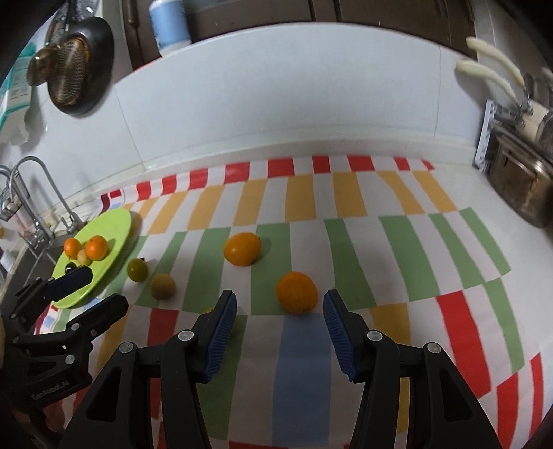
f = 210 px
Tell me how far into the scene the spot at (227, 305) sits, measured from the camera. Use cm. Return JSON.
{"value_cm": 10.3}
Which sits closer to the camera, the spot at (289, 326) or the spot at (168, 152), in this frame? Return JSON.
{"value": "spot at (289, 326)"}
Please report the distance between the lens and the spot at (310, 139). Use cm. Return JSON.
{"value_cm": 32.2}
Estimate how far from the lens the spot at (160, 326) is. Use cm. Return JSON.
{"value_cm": 17.0}
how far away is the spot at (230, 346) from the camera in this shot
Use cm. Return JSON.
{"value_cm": 15.4}
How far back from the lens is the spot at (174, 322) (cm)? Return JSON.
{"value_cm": 17.3}
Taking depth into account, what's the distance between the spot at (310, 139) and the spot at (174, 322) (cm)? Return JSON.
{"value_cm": 32.3}
